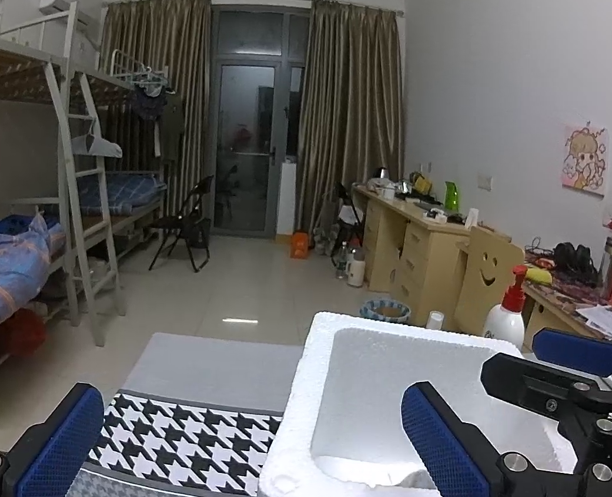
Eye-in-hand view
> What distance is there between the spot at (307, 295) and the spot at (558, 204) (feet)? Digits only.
5.8
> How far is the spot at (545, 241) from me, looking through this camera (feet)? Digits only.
5.2
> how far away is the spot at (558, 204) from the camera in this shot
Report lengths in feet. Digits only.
4.9
